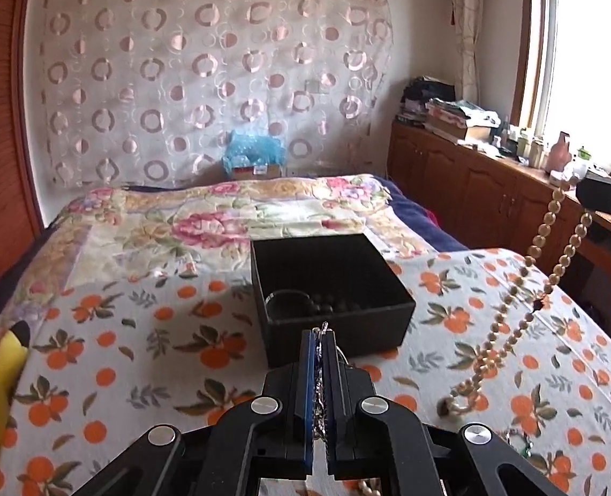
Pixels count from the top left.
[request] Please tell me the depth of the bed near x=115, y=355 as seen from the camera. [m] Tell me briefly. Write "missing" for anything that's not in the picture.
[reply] Estimated at 0.26 m.
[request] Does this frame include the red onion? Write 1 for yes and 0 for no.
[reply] 0
